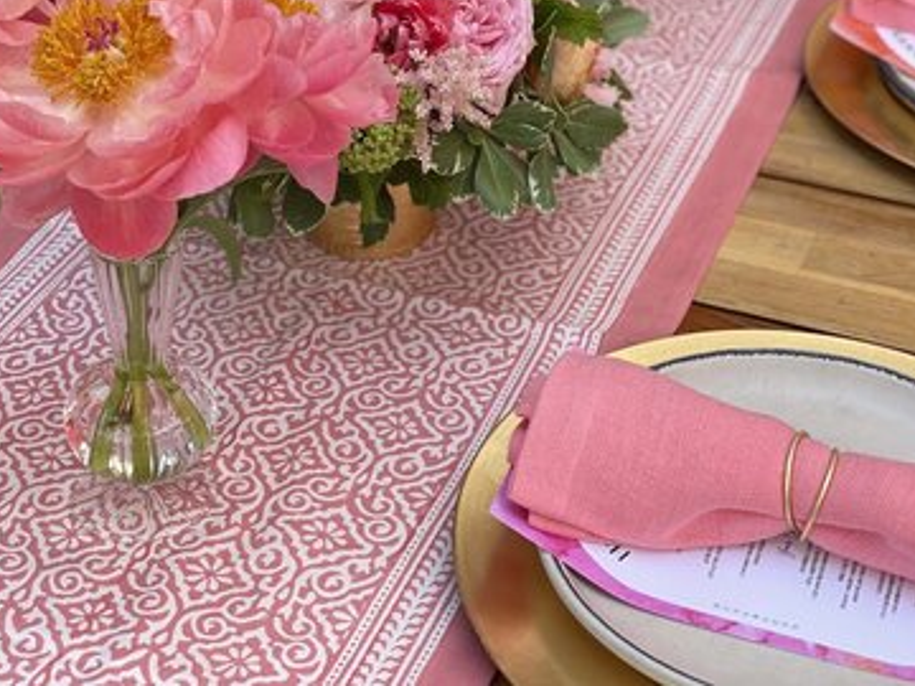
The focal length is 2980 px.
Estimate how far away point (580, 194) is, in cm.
199.8
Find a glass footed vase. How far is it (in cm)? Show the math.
Position in the image: (141, 379)
Edge pixels: (138, 481), (141, 260)
Apparent size = sqrt((141 - 138)^2 + (481 - 260)^2) = 221 px
Actual size: about 12.9 cm
Depth = focal length * actual size / apparent size = 2980 * 12.9 / 221 = 173.9 cm
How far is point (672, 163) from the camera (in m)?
2.031
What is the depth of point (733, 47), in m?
2.174
